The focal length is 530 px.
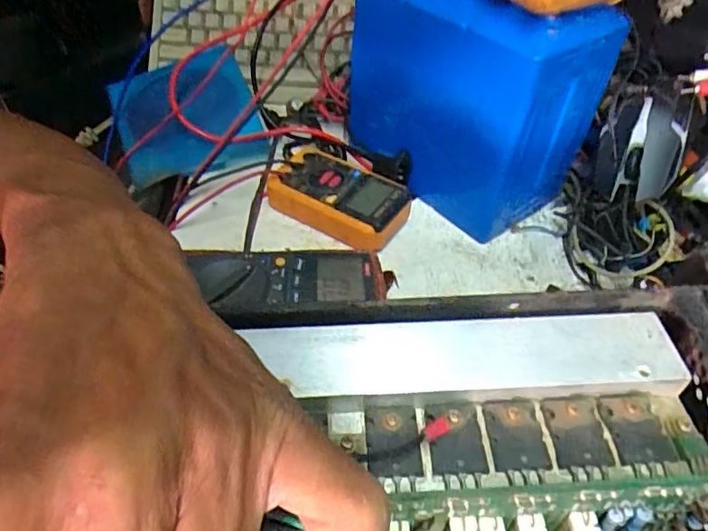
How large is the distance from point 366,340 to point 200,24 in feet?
1.65

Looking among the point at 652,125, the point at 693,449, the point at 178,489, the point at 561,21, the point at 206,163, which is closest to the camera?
the point at 178,489

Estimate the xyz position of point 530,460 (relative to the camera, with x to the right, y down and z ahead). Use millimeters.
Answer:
(63, 70, 191)

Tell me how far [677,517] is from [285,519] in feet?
0.50

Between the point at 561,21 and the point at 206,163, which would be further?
the point at 206,163

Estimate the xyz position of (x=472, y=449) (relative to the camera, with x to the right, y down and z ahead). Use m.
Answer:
(0.043, 0.067, 0.193)

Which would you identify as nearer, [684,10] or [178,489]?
[178,489]

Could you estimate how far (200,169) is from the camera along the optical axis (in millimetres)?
489

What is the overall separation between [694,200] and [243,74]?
17.21 inches

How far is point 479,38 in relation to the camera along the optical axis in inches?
14.17

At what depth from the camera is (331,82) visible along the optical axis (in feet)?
1.79

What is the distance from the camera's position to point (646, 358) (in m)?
0.21

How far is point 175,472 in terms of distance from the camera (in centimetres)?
12.2

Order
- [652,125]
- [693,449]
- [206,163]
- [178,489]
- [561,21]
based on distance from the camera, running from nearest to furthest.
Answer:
[178,489]
[693,449]
[561,21]
[652,125]
[206,163]

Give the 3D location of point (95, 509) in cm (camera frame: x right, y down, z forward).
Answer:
(-5.5, 5.1, 11.2)

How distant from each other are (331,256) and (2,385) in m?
0.25

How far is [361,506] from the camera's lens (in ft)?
0.42

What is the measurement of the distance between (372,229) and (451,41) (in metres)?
0.15

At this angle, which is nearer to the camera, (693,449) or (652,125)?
(693,449)

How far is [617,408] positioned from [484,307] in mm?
63

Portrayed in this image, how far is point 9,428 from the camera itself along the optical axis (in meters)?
0.12

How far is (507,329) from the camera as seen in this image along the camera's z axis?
222mm

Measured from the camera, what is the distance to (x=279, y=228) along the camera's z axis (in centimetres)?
45.2
